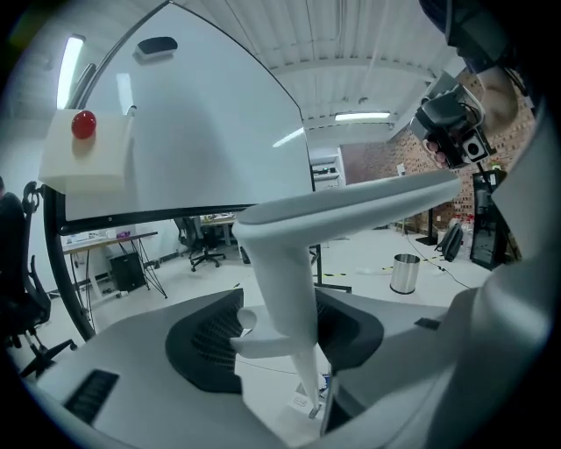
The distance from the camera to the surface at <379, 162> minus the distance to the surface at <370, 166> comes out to -0.55 metres.
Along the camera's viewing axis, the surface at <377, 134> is 2.72 metres out.
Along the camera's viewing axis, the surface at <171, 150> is 0.22 metres out.
